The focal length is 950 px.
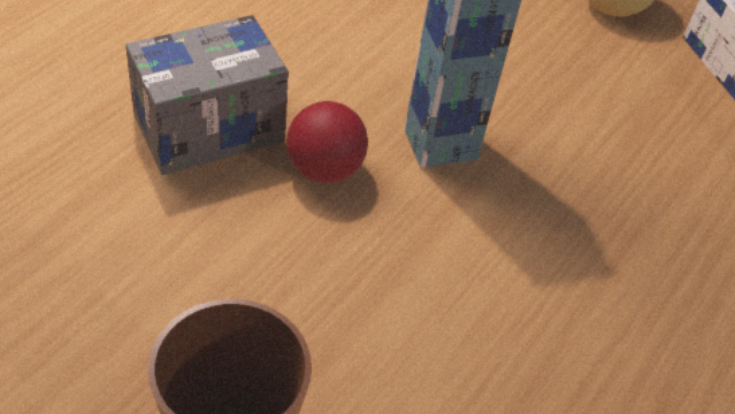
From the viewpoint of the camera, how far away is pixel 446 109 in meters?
0.65

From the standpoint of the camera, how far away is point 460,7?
1.925 feet

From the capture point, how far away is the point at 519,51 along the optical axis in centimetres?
79.1

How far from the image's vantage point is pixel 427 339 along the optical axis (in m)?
0.60

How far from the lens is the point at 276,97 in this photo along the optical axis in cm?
65.8

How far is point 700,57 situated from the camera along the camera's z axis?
80.5 cm

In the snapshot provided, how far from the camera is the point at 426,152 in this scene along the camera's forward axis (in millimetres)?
681

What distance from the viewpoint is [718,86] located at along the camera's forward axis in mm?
786
